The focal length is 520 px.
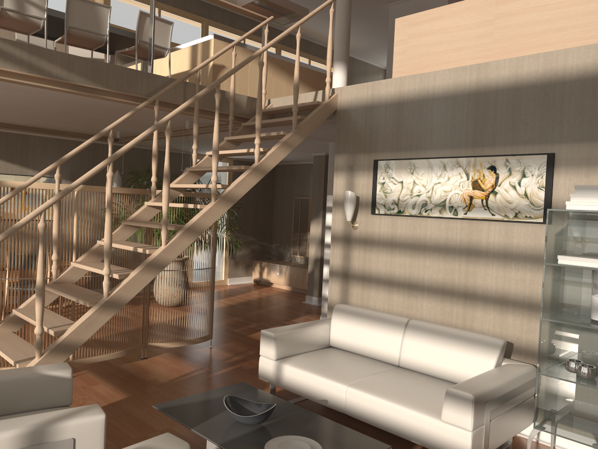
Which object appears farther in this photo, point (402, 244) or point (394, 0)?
point (394, 0)

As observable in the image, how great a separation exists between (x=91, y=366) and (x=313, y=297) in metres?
4.13

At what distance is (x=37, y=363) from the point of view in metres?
3.16

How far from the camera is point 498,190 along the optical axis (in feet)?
12.5

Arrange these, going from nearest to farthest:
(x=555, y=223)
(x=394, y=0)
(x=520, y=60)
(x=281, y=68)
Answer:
1. (x=555, y=223)
2. (x=520, y=60)
3. (x=281, y=68)
4. (x=394, y=0)

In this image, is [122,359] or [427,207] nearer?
[427,207]

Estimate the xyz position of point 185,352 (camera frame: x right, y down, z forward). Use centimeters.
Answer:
(-116, 131, 532)

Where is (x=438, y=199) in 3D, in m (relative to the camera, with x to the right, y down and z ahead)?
(1.12, -0.20, 4.17)

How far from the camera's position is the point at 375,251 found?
463 cm

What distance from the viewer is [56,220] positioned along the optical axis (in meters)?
4.10

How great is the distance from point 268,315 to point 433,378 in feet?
12.9

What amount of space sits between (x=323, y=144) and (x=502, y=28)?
10.6ft

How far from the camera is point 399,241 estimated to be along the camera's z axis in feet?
14.6

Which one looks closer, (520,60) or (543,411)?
(543,411)

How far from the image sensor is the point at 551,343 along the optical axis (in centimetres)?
314

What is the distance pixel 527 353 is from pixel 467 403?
1124 mm

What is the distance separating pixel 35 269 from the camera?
263 inches

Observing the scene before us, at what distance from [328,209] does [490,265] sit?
3.07 meters

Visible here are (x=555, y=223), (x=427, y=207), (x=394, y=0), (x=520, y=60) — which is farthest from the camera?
(x=394, y=0)

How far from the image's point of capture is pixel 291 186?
33.5 feet

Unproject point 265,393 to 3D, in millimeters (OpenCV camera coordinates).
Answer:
(-222, 1118, 3426)

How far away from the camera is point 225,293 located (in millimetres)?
8865

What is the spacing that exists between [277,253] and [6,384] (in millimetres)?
7826
